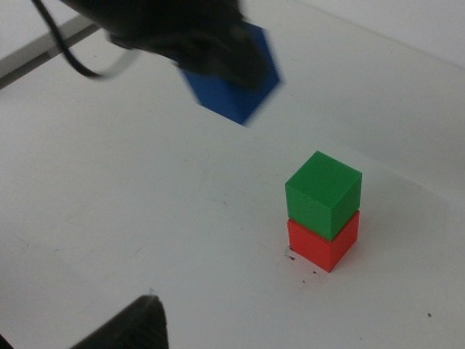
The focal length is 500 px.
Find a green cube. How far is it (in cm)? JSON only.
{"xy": [322, 186], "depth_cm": 42.9}
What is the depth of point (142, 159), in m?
0.591
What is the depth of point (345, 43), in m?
0.709
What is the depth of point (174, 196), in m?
0.558
